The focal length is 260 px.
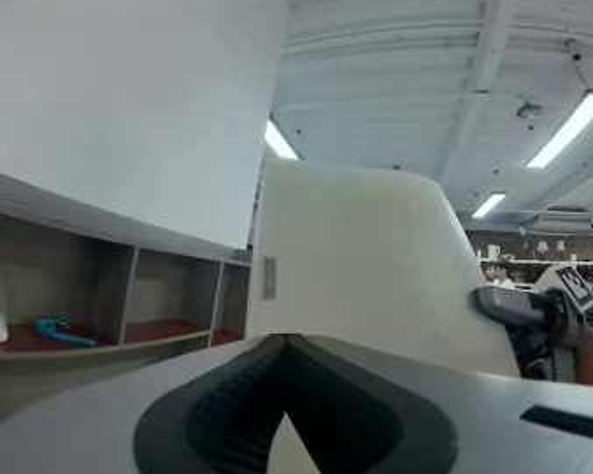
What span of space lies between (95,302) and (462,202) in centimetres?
556.3

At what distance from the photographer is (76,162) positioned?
0.447 m

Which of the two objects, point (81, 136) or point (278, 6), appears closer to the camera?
point (81, 136)

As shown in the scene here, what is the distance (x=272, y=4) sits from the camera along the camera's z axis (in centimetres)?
118.4

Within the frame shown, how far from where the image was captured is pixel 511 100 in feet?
6.400

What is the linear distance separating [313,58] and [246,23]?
111.5 centimetres

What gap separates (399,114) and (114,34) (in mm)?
2743

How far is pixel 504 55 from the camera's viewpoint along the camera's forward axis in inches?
59.05

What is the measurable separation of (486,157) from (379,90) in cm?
200.7

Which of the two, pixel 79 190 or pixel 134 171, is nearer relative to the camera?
pixel 79 190

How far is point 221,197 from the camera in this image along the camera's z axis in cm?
98.0

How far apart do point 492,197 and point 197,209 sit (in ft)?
14.188

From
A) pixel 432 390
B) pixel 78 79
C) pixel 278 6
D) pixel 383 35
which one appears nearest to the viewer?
pixel 432 390

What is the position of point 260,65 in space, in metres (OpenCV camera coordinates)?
(-0.175, -0.856, 1.145)

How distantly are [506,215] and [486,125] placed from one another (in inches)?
137.33

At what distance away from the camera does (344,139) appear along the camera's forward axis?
323.1 centimetres

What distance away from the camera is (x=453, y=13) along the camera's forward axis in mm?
1276

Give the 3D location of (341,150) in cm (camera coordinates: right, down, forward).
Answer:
(63.0, -119.2, 349.4)

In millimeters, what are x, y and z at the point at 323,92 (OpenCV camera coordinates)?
(281, -1406, 2330)

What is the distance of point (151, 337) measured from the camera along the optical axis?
0.587 metres

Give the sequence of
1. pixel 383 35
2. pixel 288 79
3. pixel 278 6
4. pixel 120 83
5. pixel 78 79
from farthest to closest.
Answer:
pixel 288 79 → pixel 383 35 → pixel 278 6 → pixel 120 83 → pixel 78 79

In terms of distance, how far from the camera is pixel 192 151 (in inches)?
31.47

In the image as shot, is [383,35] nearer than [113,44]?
No
